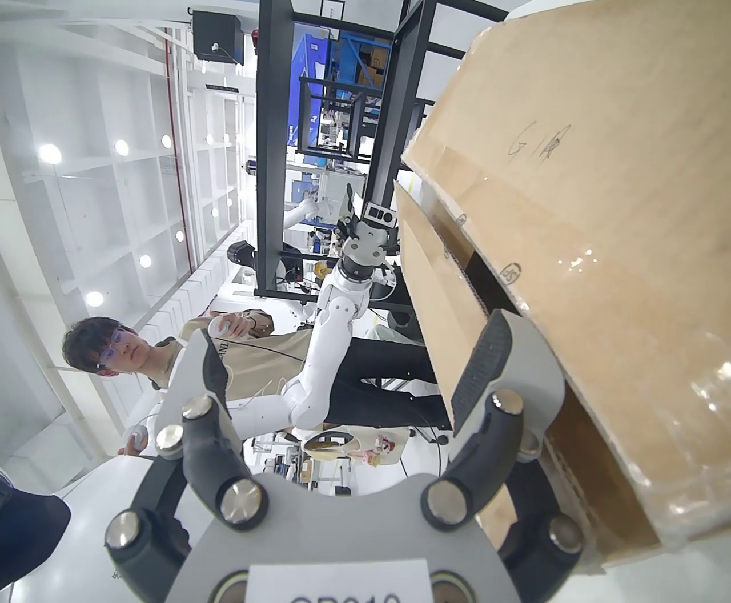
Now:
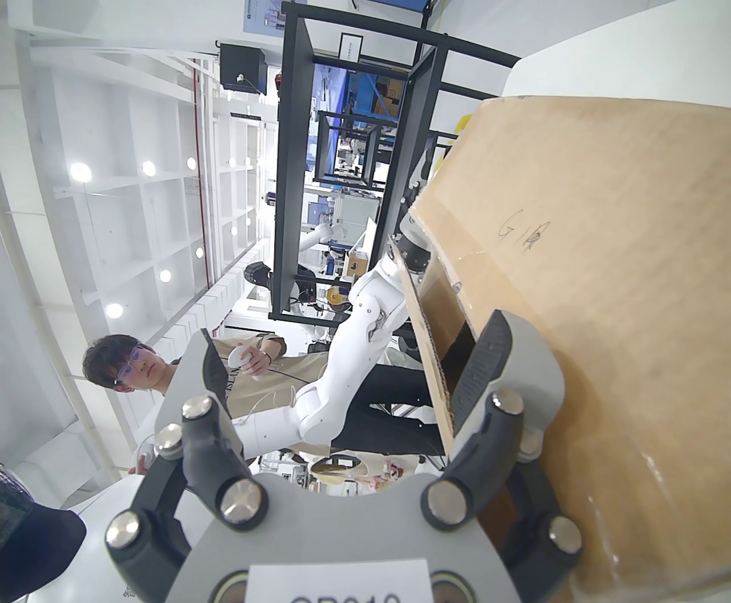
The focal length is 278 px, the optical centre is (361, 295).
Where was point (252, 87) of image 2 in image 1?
[228, 57]
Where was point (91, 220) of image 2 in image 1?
[63, 204]
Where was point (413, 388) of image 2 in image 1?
[404, 362]
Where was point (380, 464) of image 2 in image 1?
[372, 439]
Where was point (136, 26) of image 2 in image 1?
out of view
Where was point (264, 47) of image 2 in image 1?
[239, 13]
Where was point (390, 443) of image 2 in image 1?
[382, 417]
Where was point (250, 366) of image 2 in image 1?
[237, 345]
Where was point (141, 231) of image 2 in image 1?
[117, 215]
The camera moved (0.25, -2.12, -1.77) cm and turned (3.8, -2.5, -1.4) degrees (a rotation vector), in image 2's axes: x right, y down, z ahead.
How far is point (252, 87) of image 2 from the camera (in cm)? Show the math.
Match in image 1: (228, 57)
Lens distortion: too large to triangulate
Estimated depth ≈ 301.7 cm
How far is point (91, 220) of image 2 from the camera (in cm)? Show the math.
Match in image 1: (63, 204)
Lens distortion: too large to triangulate
Estimated depth ≈ 297.6 cm
